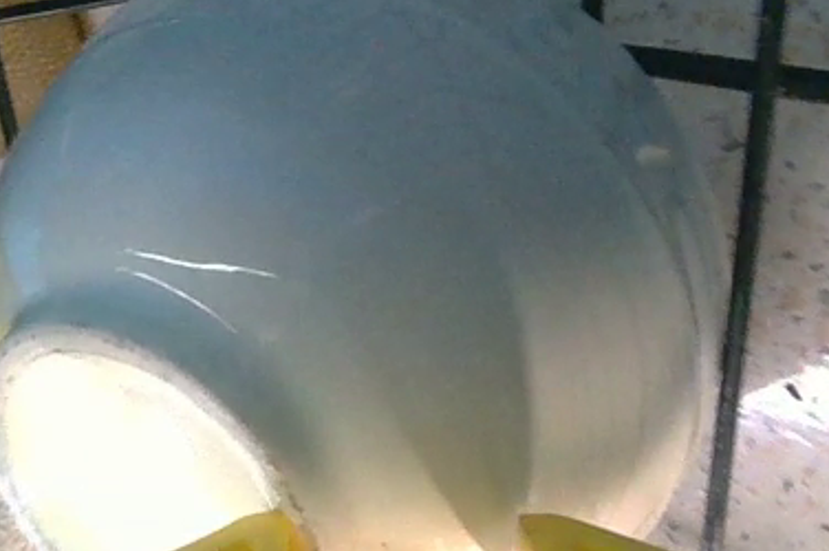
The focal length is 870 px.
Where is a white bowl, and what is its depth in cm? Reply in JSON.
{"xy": [362, 230], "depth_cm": 9.3}
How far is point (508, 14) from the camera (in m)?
0.109
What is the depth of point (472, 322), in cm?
9.6
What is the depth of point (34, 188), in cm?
11.1
